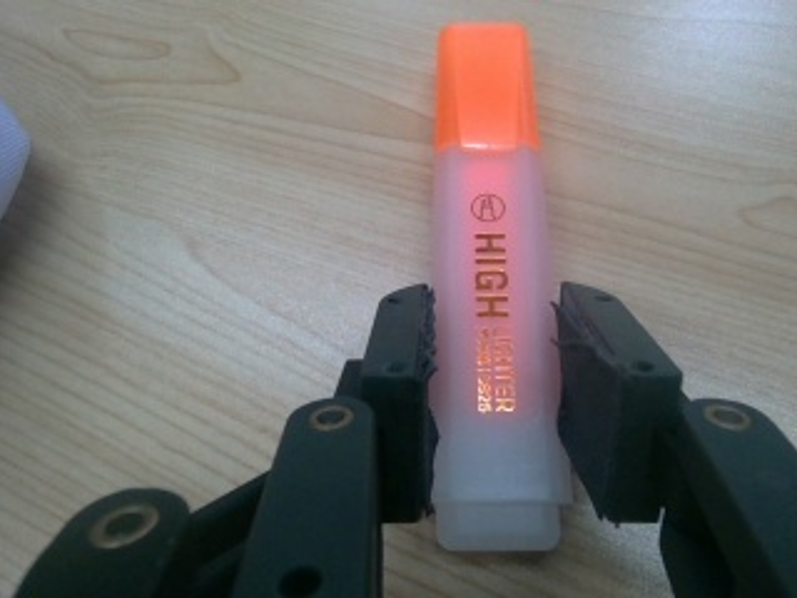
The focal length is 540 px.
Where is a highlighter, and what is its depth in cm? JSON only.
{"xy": [501, 467], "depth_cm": 7.9}
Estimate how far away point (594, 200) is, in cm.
12.8
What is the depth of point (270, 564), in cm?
4.9
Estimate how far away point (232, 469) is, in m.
0.11
